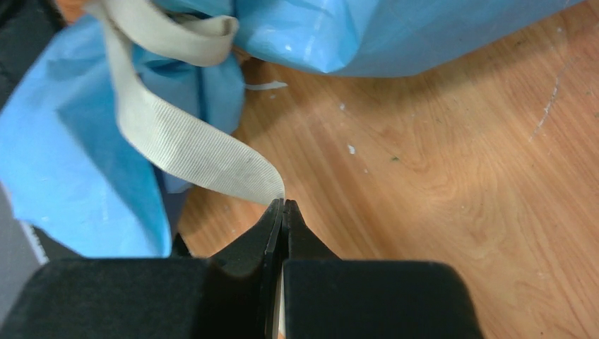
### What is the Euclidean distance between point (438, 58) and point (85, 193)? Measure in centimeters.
Close to 19.2 centimeters.

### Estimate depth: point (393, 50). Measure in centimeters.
The depth is 11.5 centimeters.

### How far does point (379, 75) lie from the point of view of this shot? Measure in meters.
0.136 meters from the camera.

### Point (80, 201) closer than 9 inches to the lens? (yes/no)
yes

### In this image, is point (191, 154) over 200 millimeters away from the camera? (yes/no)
no

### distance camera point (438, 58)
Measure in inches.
It's about 5.0 inches away.

